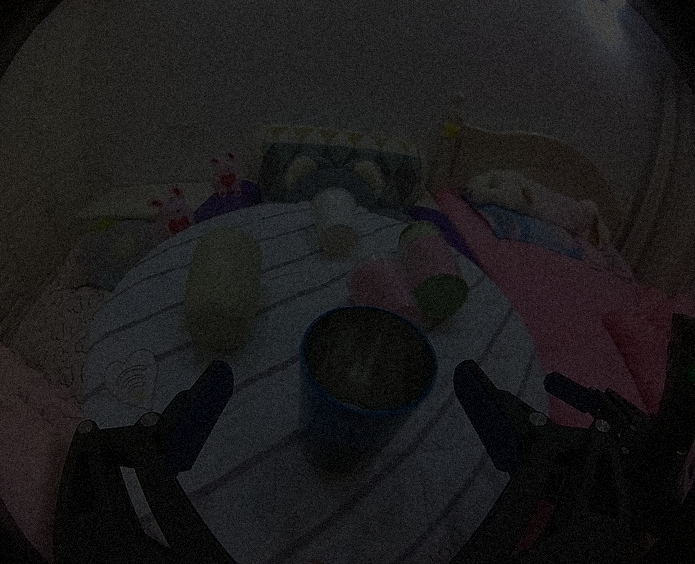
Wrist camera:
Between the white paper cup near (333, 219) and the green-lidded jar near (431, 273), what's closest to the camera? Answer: the green-lidded jar
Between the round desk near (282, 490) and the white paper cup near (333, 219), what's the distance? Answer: 31.2 cm
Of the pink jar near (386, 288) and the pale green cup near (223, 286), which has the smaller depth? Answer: the pale green cup
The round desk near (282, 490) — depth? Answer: 13.9 cm
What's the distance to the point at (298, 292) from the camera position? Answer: 30.2 cm
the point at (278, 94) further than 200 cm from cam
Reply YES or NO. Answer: NO
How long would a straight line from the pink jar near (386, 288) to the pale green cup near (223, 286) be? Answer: 14.4 cm
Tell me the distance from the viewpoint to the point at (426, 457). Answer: 16.9 cm
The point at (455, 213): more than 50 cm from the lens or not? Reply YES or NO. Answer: YES
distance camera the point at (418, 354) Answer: 13.2 cm
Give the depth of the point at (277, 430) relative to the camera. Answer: 17.6 cm
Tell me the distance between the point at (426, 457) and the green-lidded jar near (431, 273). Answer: 17.7 cm
